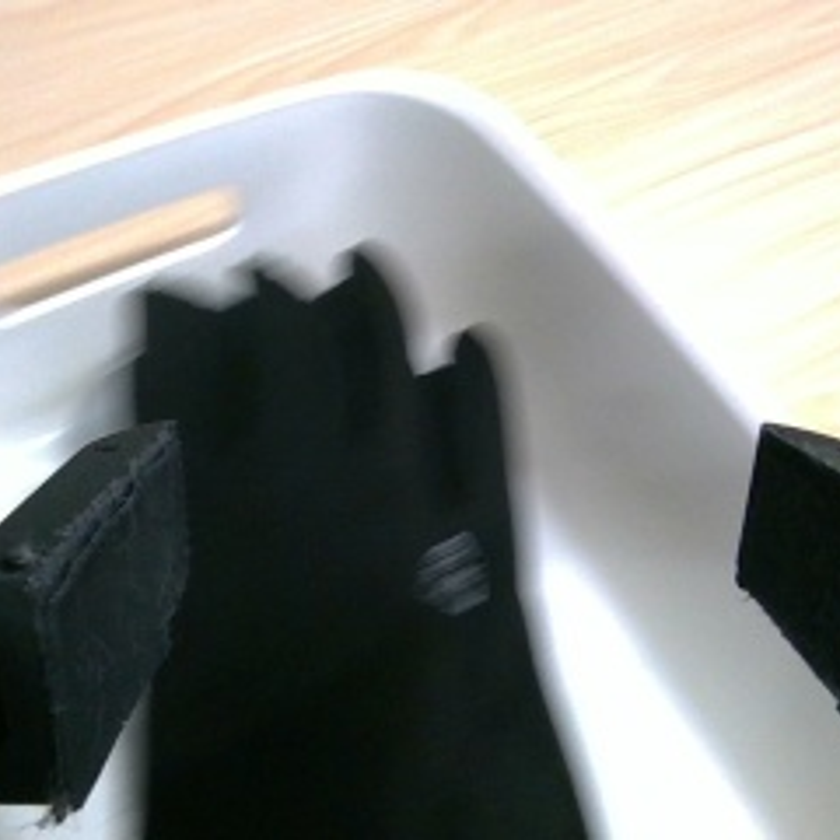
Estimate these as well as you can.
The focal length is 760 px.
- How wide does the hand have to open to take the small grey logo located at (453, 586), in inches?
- 0.8 in
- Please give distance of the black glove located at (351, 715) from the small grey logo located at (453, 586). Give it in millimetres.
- 43 mm
